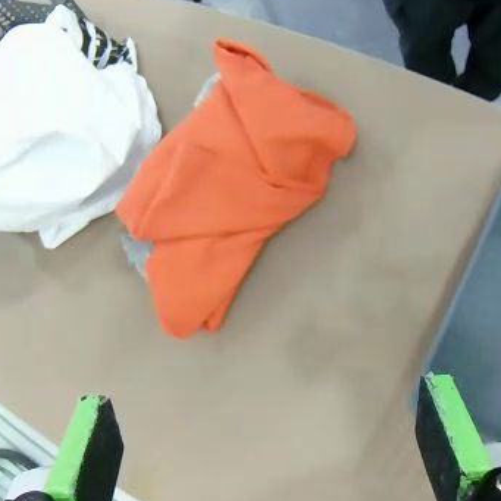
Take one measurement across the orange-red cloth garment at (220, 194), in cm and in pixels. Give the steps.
True size ≈ 26.7 cm
Endpoints: (154, 301), (290, 84)
Size in the image = √((290 − 154)² + (301 − 84)²) = 256 px
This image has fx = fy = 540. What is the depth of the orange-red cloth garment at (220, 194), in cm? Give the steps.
Depth = focal length × true size / size in the image = 540 × 26.7 / 256 = 56.3 cm
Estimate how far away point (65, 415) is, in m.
0.61
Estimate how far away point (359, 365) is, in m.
0.56
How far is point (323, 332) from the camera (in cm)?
56.9
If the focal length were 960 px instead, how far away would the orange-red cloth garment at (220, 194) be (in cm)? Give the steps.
Depth = focal length × true size / size in the image = 960 × 26.7 / 256 = 100.1 cm
